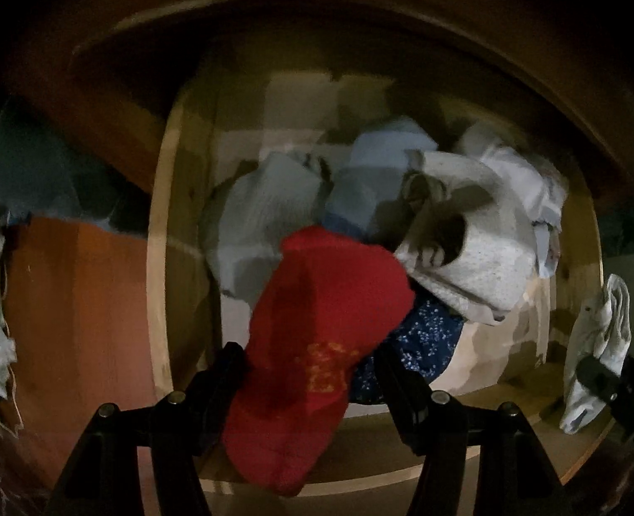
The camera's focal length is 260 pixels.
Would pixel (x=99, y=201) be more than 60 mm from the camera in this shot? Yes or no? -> Yes.
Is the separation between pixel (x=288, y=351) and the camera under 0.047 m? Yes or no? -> No.
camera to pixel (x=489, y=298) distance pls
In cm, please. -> Approximately 12.1 cm.
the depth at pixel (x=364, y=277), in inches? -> Roughly 4.0 in from the viewpoint.
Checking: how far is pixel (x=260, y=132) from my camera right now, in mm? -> Looks like 173 mm.
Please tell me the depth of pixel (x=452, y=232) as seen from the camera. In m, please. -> About 0.107 m.
